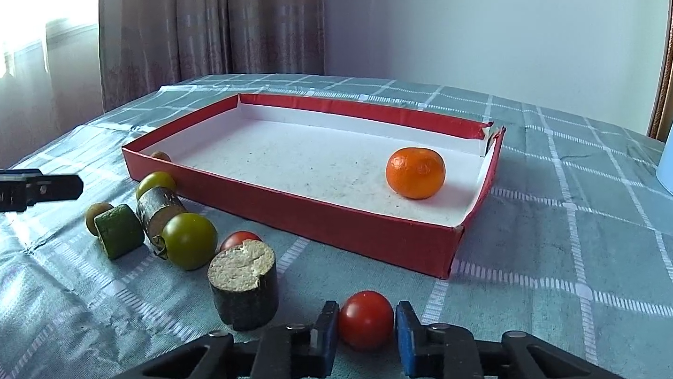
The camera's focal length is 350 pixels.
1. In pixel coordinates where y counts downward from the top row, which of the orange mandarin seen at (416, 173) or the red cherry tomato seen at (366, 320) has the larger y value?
The red cherry tomato
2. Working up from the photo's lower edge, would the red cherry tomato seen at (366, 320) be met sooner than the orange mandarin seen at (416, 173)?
Yes
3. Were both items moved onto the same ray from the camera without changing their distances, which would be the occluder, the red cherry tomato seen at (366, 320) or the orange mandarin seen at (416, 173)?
The red cherry tomato
